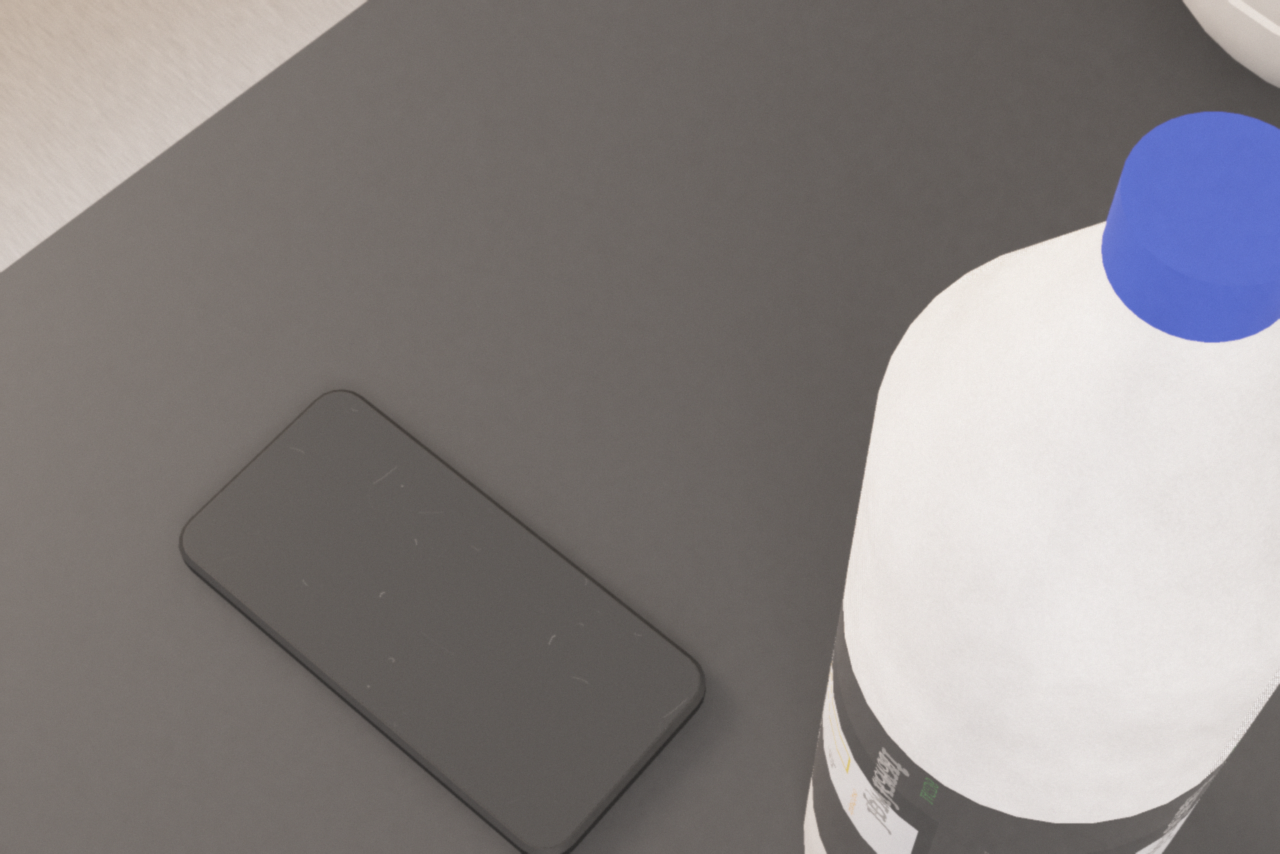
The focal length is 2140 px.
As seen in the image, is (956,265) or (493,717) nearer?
(493,717)

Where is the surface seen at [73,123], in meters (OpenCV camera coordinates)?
(-0.388, -0.208, 1.469)

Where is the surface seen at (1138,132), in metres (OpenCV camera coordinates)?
(0.161, -0.095, 0.690)

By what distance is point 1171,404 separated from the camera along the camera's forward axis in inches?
12.82

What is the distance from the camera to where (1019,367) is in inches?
13.48

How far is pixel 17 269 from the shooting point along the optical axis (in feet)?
2.21

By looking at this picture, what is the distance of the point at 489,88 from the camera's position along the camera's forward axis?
27.65 inches

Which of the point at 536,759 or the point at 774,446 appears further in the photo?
the point at 774,446

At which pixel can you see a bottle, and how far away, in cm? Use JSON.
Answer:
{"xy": [1070, 529], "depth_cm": 34.3}

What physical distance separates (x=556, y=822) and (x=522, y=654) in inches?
1.96

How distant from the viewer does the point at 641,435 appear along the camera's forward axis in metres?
0.64

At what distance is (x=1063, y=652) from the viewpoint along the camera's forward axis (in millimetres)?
356

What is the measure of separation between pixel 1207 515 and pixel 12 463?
1.347ft

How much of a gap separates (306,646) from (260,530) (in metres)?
0.04

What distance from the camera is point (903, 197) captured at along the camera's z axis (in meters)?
0.68

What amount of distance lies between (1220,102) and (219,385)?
0.33m

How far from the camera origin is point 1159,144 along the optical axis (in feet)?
1.02

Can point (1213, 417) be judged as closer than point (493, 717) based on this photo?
Yes
